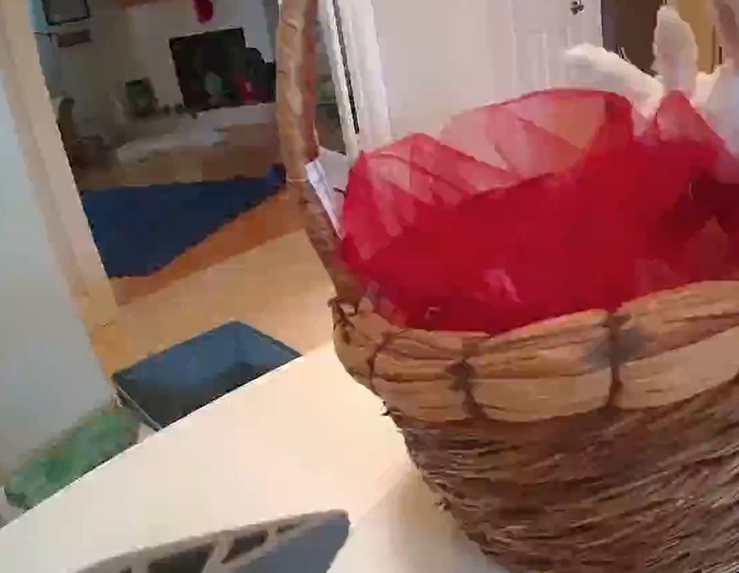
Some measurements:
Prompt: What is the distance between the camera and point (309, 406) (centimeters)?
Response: Point (309, 406) is at a depth of 42.8cm.

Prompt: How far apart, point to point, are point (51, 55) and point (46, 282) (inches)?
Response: Point (51, 55) and point (46, 282) are 190.3in apart.

